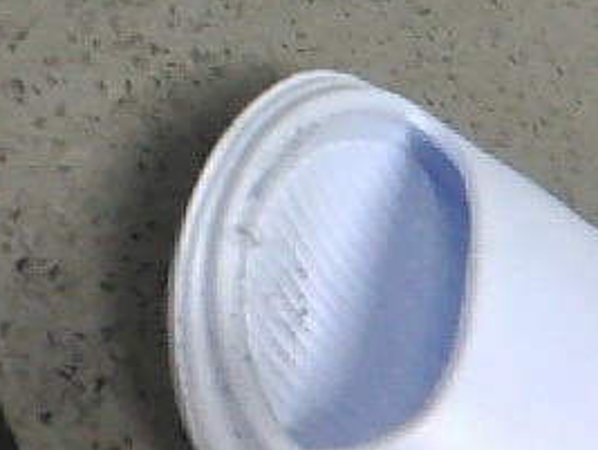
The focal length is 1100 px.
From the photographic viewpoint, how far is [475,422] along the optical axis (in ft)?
0.629

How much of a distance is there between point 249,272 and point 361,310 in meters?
0.038

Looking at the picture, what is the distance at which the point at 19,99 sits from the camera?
188mm

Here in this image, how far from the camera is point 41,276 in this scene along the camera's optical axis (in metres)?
0.185

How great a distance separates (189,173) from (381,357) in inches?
1.99

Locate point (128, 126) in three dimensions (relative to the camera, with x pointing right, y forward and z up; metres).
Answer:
(-0.031, 0.203, 0.018)

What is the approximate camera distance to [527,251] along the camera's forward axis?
0.213 metres

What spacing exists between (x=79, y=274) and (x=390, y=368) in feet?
0.190

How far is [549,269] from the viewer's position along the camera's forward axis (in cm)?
21.5

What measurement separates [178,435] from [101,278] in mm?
32

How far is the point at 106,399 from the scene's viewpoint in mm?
191

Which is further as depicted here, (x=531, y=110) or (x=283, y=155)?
(x=531, y=110)

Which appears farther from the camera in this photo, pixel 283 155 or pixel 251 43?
pixel 251 43

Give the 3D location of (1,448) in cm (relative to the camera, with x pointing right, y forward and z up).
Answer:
(-2.7, 10.6, -2.1)

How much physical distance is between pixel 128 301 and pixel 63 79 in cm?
4.0

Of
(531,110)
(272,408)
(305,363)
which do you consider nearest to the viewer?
(272,408)

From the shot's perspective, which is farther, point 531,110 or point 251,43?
point 531,110

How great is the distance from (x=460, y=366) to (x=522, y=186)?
0.166 ft

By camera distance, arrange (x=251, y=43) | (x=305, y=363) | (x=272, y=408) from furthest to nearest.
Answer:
(x=251, y=43)
(x=305, y=363)
(x=272, y=408)

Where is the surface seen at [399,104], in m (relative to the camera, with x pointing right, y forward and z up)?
(0.021, 0.223, 0.025)

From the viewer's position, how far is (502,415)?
0.195 m

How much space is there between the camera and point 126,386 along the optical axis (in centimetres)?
19.4

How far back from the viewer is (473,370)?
19.3 centimetres
